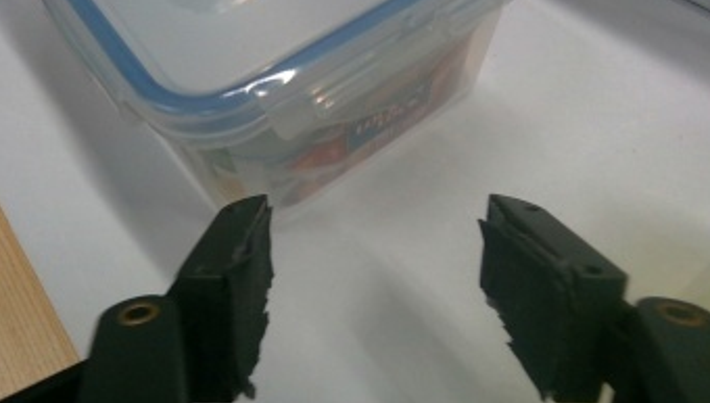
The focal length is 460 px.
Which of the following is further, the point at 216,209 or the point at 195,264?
the point at 216,209

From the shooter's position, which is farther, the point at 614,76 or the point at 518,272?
the point at 614,76

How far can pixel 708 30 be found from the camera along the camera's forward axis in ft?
0.646

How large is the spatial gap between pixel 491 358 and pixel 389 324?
1.24 inches

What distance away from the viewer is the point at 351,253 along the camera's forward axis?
0.150 meters

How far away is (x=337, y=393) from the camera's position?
13.1 centimetres

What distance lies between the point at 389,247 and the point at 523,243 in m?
0.070

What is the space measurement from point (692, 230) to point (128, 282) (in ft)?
0.618

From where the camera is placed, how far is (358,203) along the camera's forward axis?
0.159m

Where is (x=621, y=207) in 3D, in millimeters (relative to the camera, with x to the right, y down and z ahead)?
(91, 2, 158)

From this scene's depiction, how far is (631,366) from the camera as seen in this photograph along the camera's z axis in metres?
0.065

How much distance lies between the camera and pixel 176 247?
0.498ft

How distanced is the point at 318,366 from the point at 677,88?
0.569ft

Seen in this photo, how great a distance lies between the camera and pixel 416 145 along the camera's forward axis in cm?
17.0

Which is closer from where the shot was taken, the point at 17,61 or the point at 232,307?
the point at 232,307

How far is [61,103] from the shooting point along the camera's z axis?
18.0 cm

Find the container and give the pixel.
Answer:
(295, 49)

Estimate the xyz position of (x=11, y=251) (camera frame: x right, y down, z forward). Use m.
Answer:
(-0.119, 0.017, 0.153)
